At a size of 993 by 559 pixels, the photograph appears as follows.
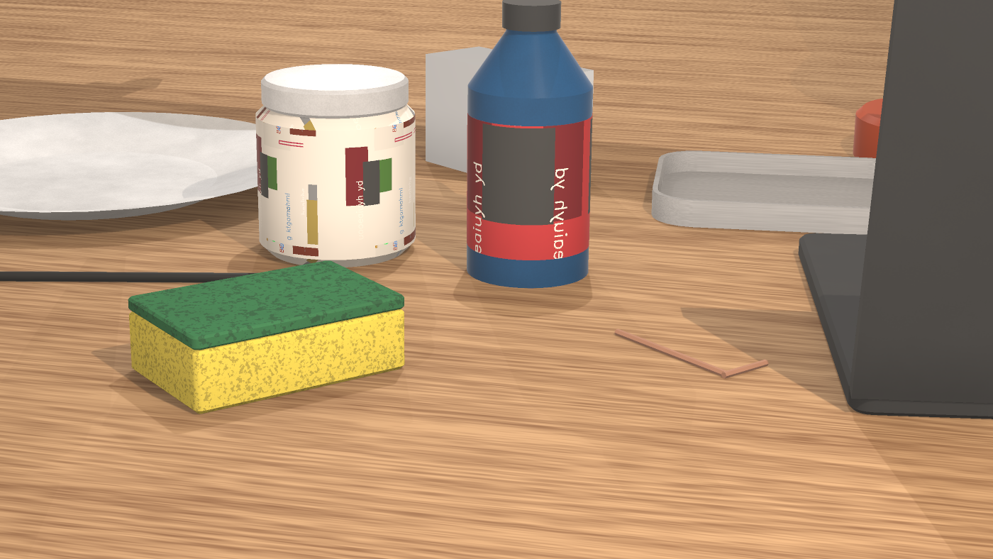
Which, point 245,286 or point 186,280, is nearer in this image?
point 245,286

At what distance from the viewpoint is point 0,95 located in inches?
54.12

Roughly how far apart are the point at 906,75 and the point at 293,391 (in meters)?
0.289

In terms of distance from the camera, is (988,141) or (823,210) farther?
(823,210)

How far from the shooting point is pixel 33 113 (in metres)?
1.314

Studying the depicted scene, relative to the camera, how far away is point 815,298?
0.891 metres

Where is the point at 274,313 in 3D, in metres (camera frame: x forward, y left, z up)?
(0.767, 0.095, -0.014)

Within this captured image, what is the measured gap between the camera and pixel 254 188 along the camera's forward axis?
1110 mm

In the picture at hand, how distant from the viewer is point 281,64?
59.38 inches

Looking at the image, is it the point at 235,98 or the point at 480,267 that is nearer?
the point at 480,267

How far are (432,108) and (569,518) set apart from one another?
556 mm

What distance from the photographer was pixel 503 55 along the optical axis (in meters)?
0.902

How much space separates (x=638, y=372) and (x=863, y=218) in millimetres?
273

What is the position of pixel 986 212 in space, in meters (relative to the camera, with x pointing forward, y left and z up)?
(0.701, -0.193, 0.026)

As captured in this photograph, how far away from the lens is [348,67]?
982 millimetres

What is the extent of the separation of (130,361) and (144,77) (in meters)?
0.681

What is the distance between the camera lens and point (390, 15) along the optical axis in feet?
5.804

